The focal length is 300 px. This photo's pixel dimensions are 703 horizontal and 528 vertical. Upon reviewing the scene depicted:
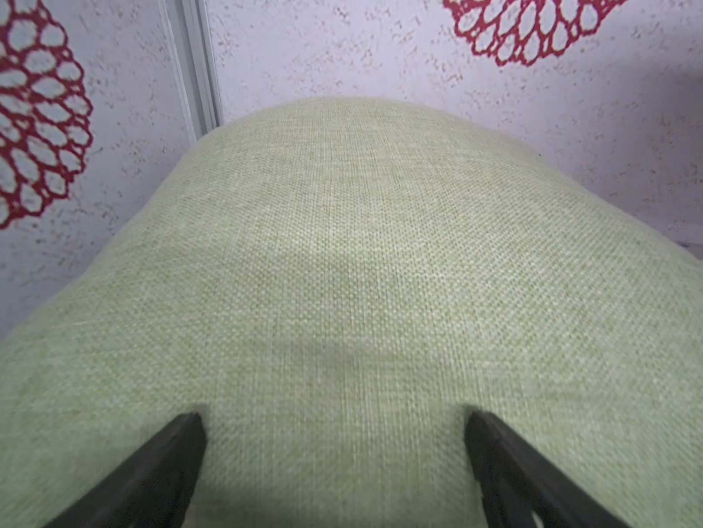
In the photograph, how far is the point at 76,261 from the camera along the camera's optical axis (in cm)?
25.6

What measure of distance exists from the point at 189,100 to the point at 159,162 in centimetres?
8.5

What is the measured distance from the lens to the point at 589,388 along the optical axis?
0.100 metres

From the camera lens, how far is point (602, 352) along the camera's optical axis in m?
0.106

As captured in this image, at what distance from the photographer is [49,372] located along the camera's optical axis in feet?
0.334

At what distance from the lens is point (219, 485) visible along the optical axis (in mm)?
90

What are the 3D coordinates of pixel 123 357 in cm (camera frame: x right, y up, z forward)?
(-8.3, -3.2, 10.5)

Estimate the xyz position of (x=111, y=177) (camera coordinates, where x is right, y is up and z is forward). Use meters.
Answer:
(-0.234, 0.079, 0.279)

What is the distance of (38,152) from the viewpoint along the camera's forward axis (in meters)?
0.216

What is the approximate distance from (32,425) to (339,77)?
1.358ft

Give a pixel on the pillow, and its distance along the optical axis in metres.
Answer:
(353,274), 0.124 metres

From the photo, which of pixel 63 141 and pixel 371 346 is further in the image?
pixel 63 141

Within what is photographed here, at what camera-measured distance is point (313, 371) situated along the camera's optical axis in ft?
0.338

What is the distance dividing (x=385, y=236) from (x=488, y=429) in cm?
7.8

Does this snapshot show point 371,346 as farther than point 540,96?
No

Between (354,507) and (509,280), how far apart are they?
3.67 inches

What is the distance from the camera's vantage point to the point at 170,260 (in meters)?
0.130

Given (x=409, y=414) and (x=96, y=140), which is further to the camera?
(x=96, y=140)
